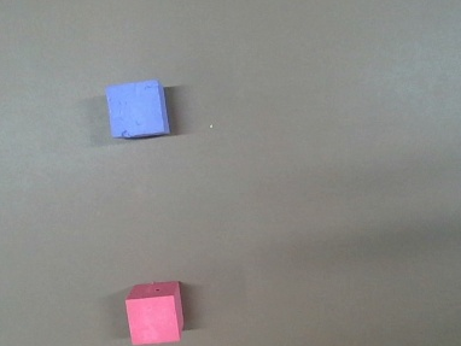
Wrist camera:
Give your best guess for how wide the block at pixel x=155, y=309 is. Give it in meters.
0.065 meters
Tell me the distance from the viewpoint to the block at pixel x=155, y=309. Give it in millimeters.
566 millimeters
